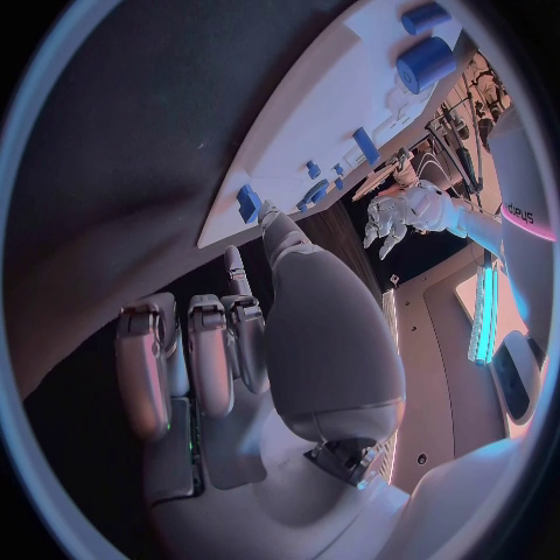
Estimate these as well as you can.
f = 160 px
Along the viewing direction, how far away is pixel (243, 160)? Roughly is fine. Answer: approx. 4 in
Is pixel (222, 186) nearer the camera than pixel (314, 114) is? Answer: no
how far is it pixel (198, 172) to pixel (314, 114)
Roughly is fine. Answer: approx. 3 in
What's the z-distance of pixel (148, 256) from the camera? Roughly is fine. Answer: approx. 5 in
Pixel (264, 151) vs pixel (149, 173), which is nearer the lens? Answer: pixel (149, 173)
